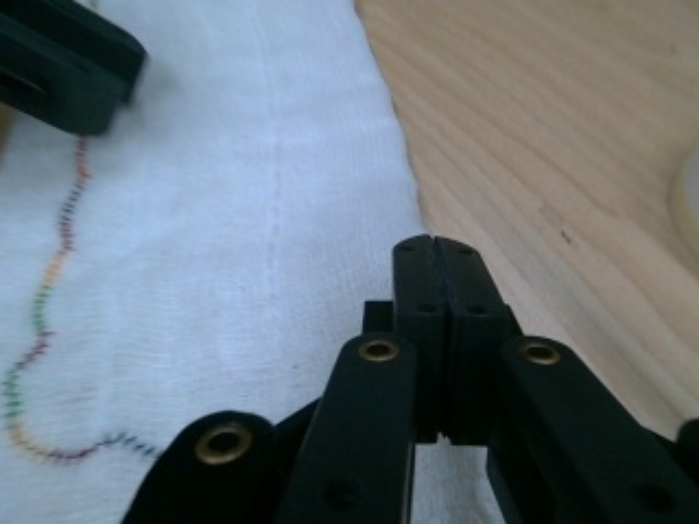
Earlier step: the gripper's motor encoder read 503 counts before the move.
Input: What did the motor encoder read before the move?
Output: It read 503 counts.
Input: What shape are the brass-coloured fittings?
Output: Round rings
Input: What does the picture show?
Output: A black robot gripper is over a white cloth with multicoloured stitching, lying on a light wooden surface, with another black part at the upper left.
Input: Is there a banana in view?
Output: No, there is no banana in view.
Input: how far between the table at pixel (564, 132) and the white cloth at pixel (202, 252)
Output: approximately 5.6 in
